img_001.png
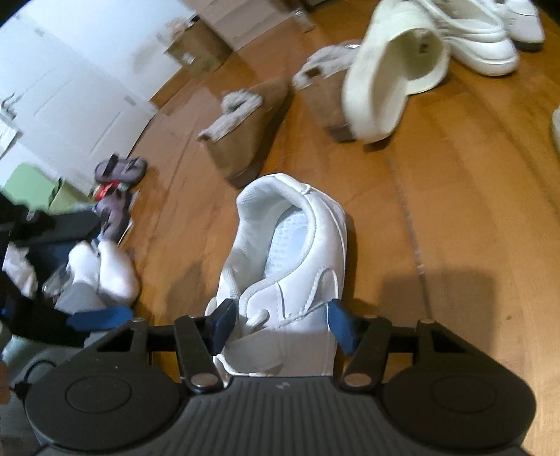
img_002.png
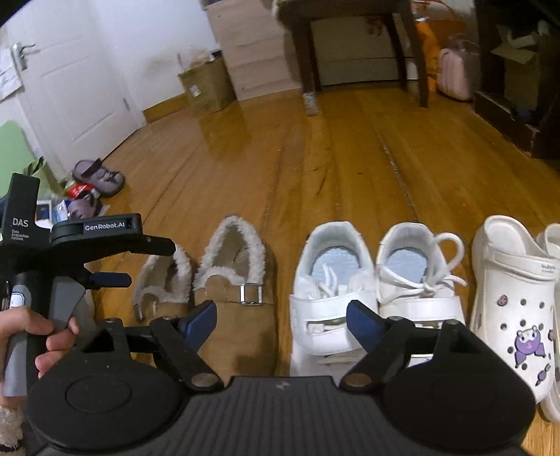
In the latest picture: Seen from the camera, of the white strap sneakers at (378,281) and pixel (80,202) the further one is pixel (80,202).
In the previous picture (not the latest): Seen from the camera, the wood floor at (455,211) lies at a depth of 182 mm.
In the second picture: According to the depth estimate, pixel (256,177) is 621 mm from the camera.
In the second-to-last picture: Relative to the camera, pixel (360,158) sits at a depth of 268 mm.
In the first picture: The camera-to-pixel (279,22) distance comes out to 902 mm.
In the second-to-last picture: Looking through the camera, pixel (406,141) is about 239 mm away.
